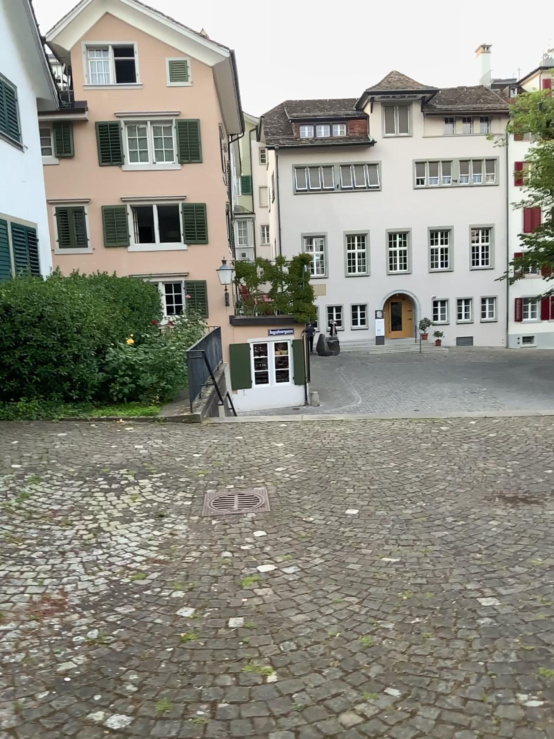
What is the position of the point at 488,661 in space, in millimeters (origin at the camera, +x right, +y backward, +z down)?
(943, -2766, 1321)

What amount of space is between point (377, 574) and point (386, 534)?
0.72 metres

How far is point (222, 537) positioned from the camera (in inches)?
178

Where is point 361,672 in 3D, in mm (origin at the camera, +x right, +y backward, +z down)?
(363, -2705, 1343)

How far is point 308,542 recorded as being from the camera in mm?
4379

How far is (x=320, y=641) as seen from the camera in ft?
9.83

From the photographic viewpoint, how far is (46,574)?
387 centimetres

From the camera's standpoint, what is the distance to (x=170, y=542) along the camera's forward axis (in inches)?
173

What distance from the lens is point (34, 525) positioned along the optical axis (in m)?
4.68

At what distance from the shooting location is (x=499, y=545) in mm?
4137

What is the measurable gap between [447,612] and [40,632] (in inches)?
83.1

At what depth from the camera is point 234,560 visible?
161 inches

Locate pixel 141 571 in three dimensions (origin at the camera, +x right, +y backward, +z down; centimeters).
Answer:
(-87, -391, 130)

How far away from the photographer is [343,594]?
3.51m
